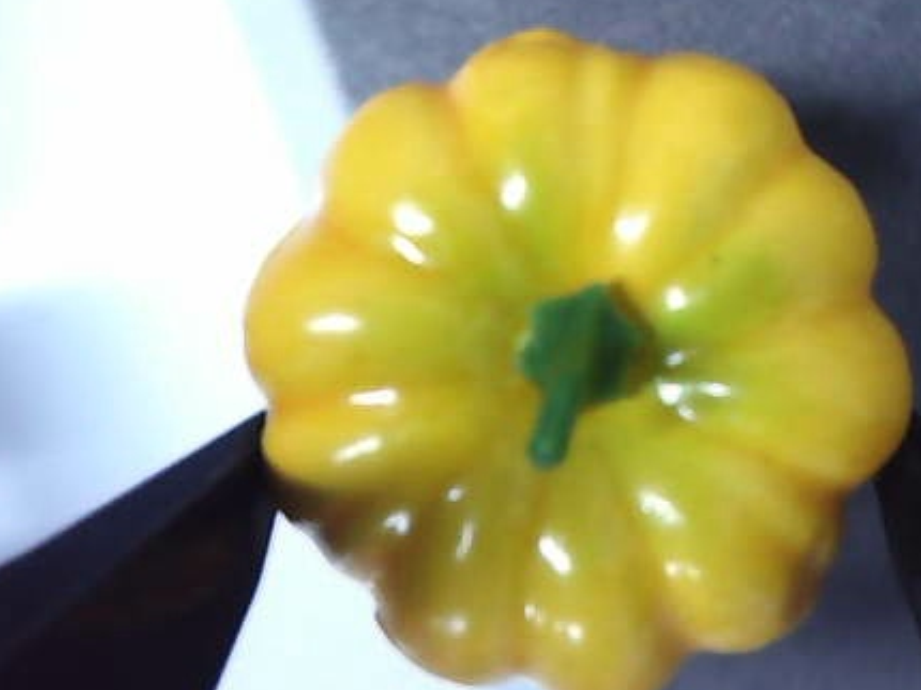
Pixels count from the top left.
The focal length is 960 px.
<question>is the glossy yellow pumpkin thinner than 2.7 centimeters across
Write 1 for yes and 0 for no.</question>
<answer>0</answer>
